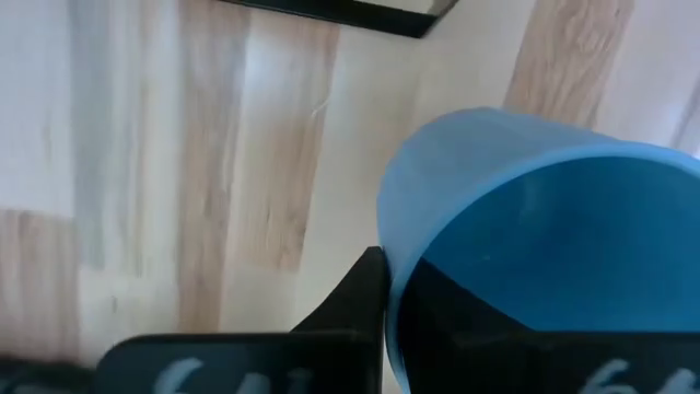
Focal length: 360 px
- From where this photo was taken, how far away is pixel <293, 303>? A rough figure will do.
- 215 millimeters
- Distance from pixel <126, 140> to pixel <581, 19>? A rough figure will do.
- 237 millimeters
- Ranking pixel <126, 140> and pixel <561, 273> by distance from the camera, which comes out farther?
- pixel <126, 140>
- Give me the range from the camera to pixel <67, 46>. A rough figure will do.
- 175 millimeters
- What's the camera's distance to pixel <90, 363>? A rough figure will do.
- 232 millimeters
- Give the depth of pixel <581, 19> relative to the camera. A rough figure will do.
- 166 millimeters
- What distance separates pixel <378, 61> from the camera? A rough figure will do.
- 174 millimeters
